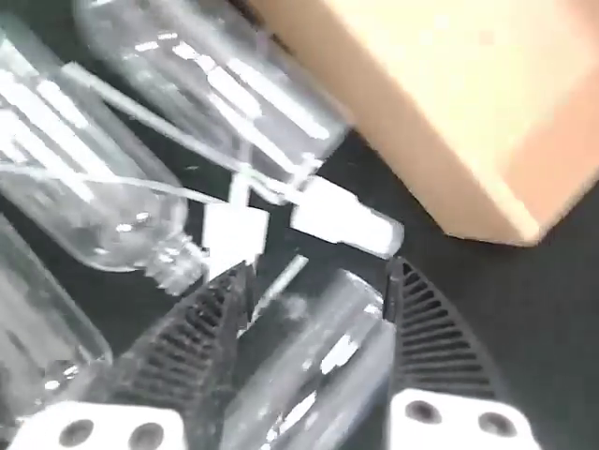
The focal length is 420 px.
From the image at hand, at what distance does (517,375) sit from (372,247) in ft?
0.319

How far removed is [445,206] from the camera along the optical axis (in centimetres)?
17.1

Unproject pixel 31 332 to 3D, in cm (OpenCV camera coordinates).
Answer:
(-9.6, 4.1, 15.6)

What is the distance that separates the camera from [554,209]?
0.154m

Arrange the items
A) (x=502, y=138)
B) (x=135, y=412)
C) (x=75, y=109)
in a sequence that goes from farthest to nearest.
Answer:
1. (x=502, y=138)
2. (x=75, y=109)
3. (x=135, y=412)

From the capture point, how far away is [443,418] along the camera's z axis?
7.5 centimetres

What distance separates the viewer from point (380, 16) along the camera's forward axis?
182mm

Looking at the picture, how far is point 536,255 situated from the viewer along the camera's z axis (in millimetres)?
202

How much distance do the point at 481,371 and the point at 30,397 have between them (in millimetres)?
154

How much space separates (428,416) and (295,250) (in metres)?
0.105

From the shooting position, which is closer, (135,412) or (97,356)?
(135,412)

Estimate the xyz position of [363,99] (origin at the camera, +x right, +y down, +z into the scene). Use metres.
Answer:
(0.026, -0.044, 0.156)

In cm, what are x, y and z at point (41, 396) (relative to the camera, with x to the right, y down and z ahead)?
(-9.2, 6.4, 15.6)

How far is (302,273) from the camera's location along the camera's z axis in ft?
0.585

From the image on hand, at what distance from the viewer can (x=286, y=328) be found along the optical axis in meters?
0.176

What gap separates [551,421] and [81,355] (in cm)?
21.4

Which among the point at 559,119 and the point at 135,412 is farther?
the point at 559,119

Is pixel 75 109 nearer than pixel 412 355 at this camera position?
No

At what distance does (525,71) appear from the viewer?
19.5cm

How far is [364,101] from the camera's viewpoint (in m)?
0.157

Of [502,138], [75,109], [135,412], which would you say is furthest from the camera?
[502,138]

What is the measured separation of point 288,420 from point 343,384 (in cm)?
2.6

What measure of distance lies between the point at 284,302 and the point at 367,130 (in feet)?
0.258
